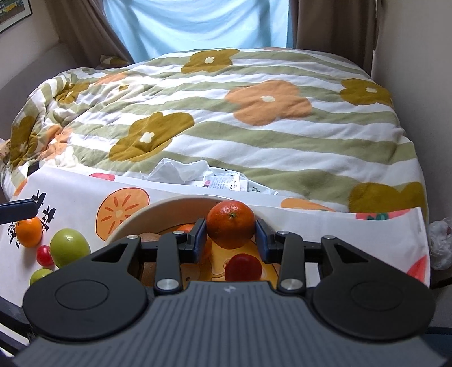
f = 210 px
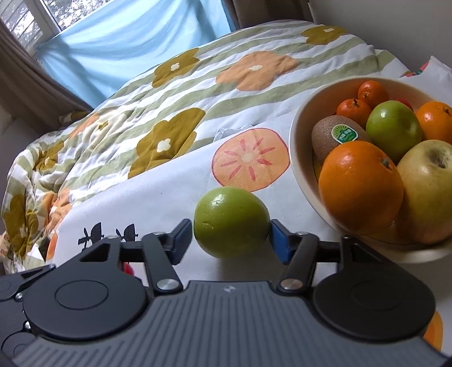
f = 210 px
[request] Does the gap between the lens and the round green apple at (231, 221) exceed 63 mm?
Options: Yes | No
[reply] Yes
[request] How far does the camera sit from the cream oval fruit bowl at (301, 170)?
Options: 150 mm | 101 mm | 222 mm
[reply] 150 mm
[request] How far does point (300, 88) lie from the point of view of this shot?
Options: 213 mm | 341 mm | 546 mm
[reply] 546 mm
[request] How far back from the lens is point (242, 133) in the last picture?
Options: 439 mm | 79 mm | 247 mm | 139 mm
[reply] 247 mm
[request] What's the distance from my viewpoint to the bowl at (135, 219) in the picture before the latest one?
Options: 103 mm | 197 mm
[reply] 197 mm
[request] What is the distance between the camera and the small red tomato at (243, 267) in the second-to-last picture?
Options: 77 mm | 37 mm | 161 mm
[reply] 161 mm
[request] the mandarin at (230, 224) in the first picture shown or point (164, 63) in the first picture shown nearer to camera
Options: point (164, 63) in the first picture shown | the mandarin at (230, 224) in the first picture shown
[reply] the mandarin at (230, 224) in the first picture shown
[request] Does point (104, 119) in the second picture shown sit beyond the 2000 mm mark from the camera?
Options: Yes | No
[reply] No
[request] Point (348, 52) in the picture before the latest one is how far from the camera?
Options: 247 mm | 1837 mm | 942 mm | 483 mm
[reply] 942 mm
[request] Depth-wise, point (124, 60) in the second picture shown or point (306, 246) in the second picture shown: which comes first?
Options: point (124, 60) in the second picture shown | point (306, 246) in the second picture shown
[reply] point (306, 246) in the second picture shown
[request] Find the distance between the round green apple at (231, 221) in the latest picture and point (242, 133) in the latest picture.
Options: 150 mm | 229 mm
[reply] 150 mm
